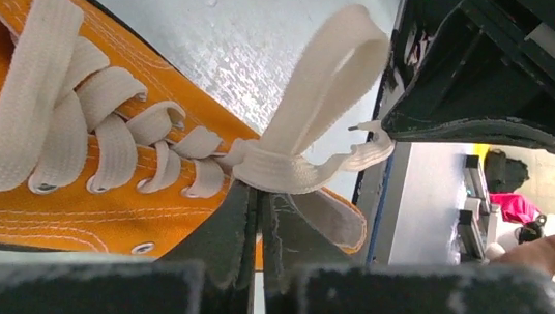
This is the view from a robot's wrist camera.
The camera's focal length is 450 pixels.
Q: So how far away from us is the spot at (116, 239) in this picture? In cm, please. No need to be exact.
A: 15 cm.
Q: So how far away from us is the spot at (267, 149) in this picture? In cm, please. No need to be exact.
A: 12 cm.
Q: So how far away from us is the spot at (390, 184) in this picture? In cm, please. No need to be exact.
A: 50 cm.
